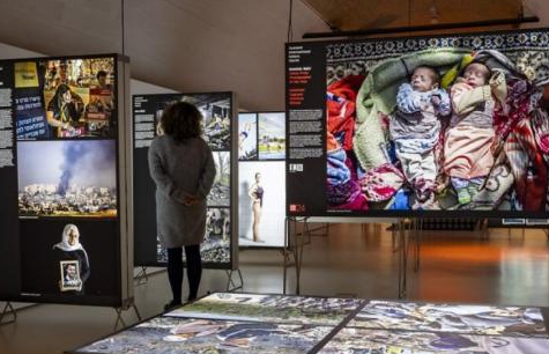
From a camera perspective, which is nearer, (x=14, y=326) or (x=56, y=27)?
(x=14, y=326)

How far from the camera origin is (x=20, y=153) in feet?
19.4

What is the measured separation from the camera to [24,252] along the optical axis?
5979 millimetres

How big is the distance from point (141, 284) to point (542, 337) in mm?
6562

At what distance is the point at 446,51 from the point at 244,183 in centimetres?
572

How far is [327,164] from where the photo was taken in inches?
212

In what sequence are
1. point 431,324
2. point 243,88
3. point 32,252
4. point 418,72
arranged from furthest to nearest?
point 243,88
point 32,252
point 418,72
point 431,324

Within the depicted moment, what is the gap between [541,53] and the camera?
4874mm

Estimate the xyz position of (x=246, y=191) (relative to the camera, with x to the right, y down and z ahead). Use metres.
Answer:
(-0.40, 0.21, 10.30)

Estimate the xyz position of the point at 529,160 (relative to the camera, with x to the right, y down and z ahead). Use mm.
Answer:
(1799, -118, 4942)

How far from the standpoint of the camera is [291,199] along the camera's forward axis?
18.0ft

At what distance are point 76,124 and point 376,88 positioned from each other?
243 centimetres

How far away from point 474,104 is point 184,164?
251cm

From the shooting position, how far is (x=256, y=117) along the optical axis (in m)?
10.9

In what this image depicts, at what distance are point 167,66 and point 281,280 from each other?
12.1 ft

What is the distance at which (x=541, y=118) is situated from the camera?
16.0 ft

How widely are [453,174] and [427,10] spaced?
527 inches

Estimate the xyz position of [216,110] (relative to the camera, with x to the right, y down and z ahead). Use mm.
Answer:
(-651, -749, 7946)

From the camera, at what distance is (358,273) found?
30.7 ft

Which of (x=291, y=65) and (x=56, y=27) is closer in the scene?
(x=291, y=65)

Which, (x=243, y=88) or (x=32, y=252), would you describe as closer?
(x=32, y=252)

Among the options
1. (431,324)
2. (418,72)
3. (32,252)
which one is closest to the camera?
(431,324)

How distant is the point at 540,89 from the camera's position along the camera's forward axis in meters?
4.86
